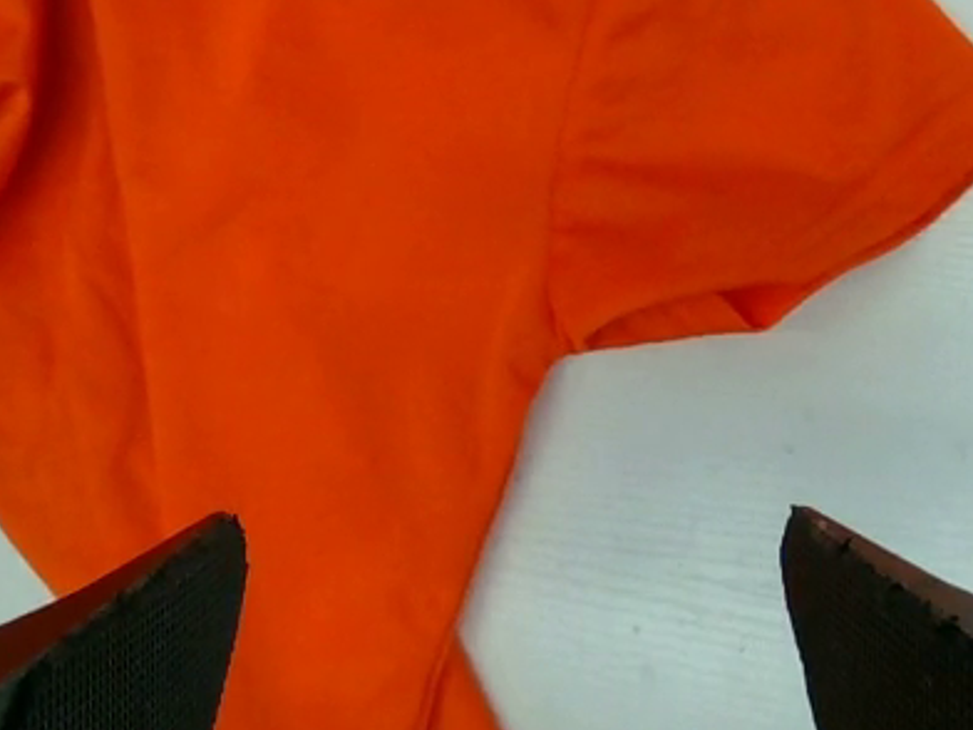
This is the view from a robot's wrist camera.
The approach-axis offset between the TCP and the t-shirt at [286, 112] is 8 in.
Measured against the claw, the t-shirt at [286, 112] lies left.
